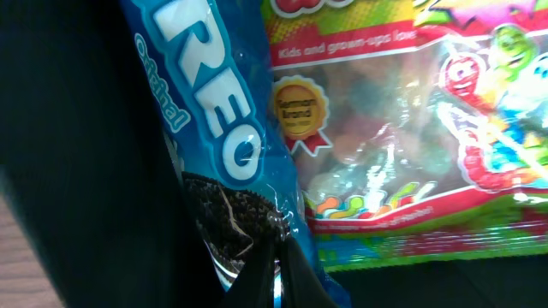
**Question:** the Haribo packet near <402, 128> or the blue Oreo packet near <214, 128> nearer to camera
**Answer:** The blue Oreo packet.

**Question:** Where along the depth axis is the spot at <333, 213>, counting from the camera?
**Answer:** 11.3cm.

**Question:** Quick one: depth of the spot at <480, 117>?
**Answer:** 10.8cm.

**Question:** What's the camera depth reading for the spot at <434, 26>?
**Answer:** 9.8cm.

